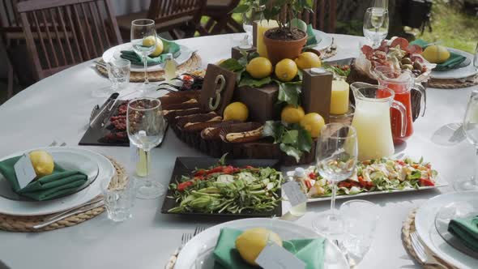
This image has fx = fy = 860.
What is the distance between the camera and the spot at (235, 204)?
approx. 1.91 m

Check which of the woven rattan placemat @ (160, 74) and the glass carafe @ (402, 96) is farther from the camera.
the woven rattan placemat

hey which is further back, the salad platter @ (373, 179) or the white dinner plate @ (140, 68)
the white dinner plate

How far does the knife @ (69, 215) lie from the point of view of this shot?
approx. 1.89 m

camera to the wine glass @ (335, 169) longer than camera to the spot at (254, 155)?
no

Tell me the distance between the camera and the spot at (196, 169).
approx. 2.05 m

